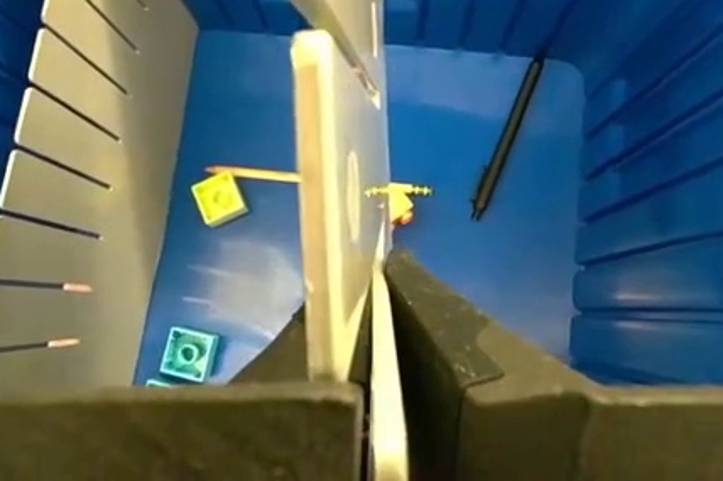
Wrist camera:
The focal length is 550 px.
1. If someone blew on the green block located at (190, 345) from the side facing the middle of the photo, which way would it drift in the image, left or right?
left
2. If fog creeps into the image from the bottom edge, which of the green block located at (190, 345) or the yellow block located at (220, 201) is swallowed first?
the green block
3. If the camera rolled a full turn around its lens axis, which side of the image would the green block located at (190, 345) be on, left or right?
left
